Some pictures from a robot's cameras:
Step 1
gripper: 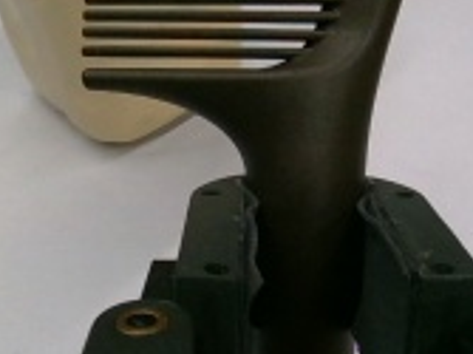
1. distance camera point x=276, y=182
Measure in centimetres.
9.7
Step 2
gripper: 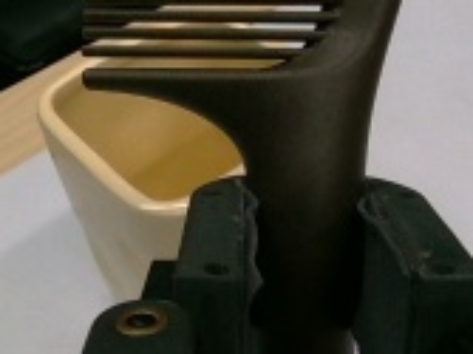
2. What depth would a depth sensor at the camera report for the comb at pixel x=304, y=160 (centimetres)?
9.6
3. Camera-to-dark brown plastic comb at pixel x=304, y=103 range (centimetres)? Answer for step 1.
9.4
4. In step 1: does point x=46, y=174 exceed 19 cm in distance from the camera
yes
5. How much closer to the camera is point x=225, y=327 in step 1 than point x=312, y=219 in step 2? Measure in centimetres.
2.1
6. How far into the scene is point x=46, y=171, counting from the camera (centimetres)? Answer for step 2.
34.7
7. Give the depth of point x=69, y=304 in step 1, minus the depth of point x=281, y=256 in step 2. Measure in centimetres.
11.9
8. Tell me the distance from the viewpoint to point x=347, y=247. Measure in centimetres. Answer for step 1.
9.8
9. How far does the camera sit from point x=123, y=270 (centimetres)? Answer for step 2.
22.2
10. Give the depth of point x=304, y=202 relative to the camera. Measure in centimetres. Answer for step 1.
9.6
